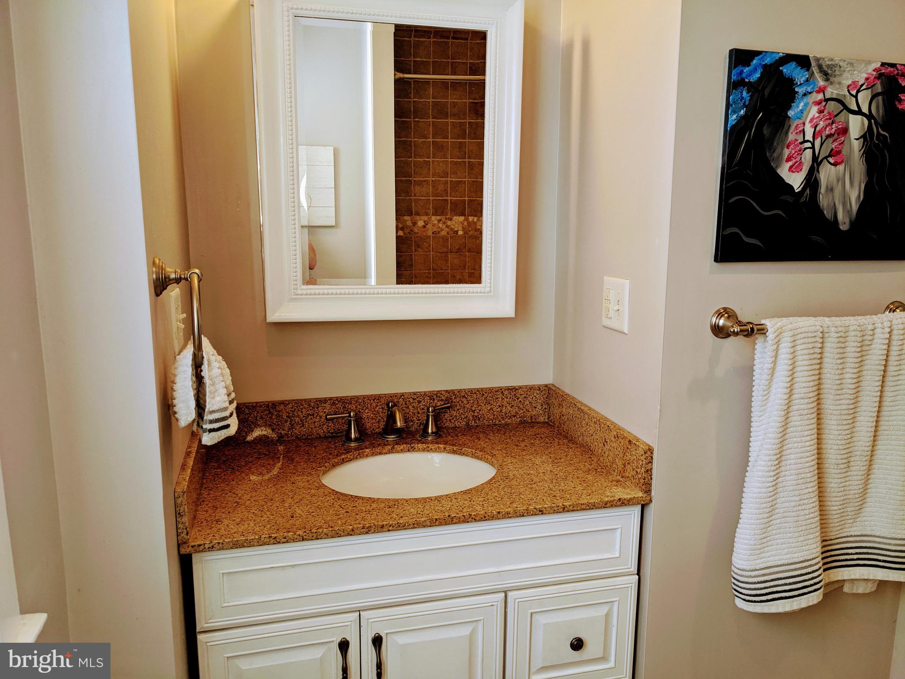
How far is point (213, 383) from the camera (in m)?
1.130
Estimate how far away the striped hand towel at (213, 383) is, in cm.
118.0
